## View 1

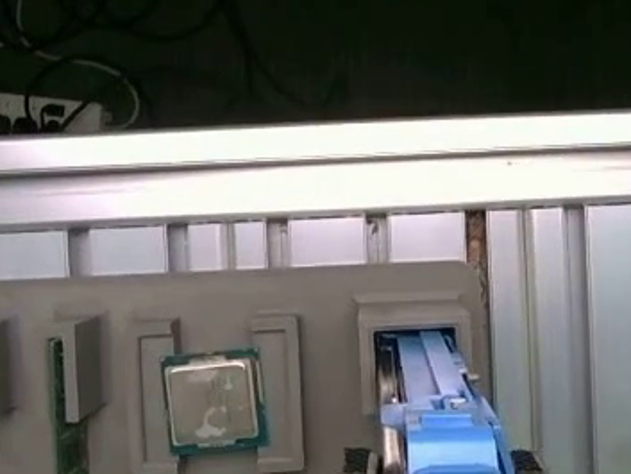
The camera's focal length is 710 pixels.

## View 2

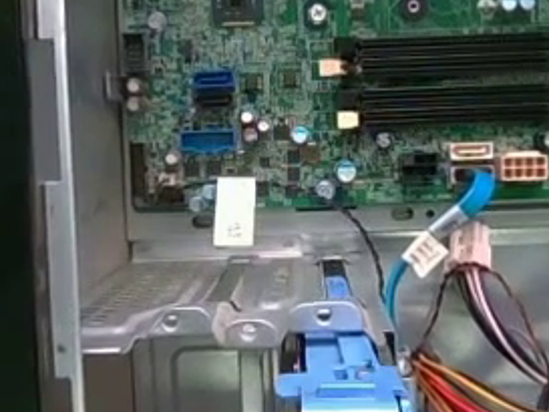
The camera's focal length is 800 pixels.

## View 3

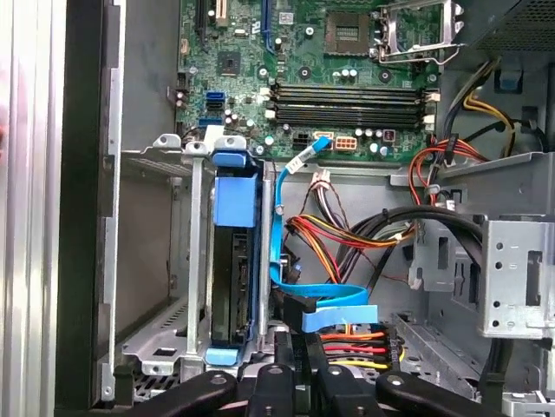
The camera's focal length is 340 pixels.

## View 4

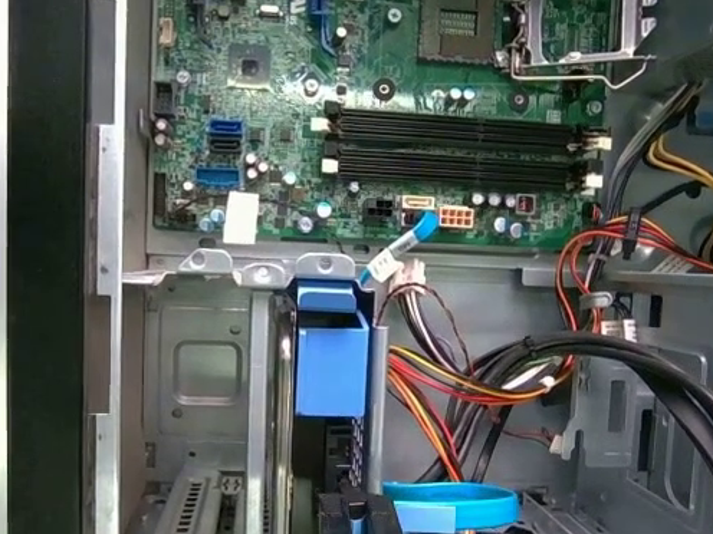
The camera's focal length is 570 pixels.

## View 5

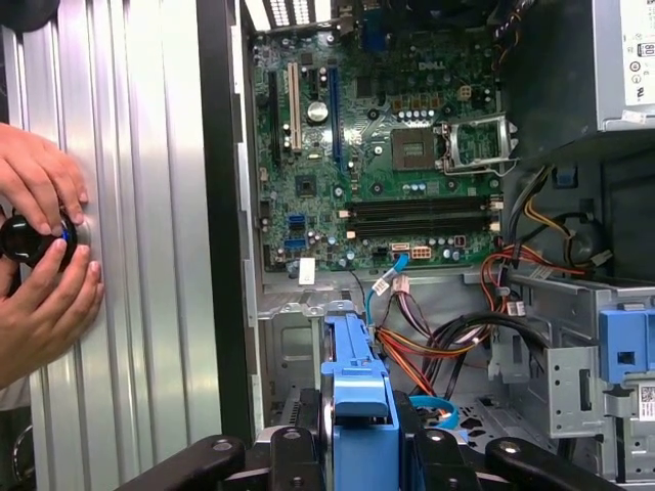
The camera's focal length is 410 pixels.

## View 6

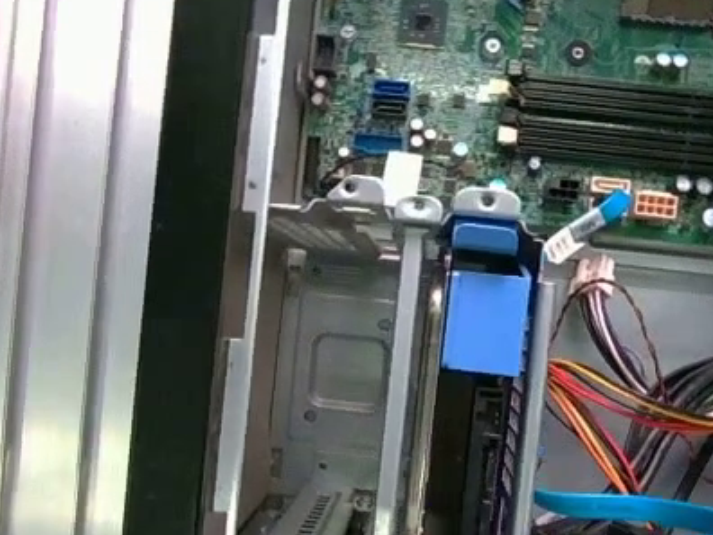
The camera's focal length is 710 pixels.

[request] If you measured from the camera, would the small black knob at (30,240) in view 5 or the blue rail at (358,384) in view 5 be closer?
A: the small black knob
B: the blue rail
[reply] B: the blue rail
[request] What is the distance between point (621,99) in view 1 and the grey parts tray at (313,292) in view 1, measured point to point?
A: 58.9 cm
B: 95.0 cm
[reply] B: 95.0 cm
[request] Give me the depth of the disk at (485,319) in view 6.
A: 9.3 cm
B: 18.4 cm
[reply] B: 18.4 cm
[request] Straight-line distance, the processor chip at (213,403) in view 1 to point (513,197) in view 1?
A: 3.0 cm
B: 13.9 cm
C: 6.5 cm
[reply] B: 13.9 cm
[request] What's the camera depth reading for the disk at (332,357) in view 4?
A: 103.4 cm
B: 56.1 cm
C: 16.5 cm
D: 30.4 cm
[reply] C: 16.5 cm
